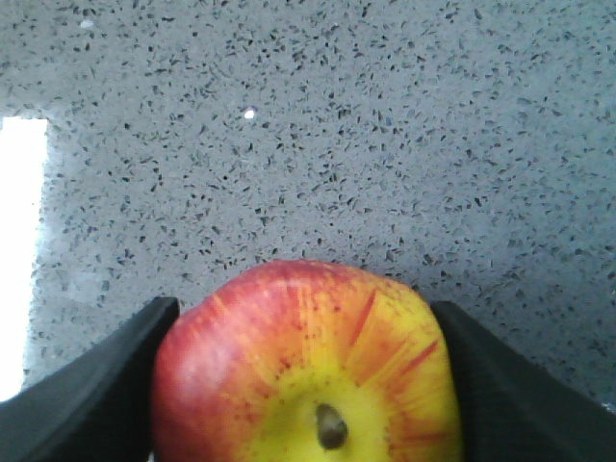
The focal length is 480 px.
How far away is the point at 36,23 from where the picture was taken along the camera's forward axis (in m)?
0.158

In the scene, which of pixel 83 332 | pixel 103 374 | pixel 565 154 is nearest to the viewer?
pixel 103 374

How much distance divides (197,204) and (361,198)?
0.054 metres

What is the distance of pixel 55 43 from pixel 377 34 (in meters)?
0.108

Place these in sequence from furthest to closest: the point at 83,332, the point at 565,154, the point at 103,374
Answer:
1. the point at 565,154
2. the point at 83,332
3. the point at 103,374

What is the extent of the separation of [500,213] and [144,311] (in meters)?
0.120

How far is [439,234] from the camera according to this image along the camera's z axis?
0.161 metres

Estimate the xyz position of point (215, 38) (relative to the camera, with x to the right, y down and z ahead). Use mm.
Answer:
(-32, -60, 161)

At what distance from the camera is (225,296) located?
9.1cm

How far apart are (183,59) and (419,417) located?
130 millimetres

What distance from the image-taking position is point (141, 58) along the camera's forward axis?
0.158 meters

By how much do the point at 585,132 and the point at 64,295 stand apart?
0.183m

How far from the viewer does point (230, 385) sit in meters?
0.083

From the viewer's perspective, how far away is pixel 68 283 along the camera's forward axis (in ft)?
0.488

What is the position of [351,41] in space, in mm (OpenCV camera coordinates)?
(15, -60, 166)

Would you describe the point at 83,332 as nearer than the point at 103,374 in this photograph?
No

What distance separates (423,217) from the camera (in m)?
0.161

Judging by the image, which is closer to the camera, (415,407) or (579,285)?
(415,407)

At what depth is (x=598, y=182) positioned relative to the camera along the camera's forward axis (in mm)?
167

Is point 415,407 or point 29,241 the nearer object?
point 415,407

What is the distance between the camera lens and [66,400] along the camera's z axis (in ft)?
0.236

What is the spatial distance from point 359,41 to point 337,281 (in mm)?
105

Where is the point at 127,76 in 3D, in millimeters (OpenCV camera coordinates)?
(-60, -45, 157)
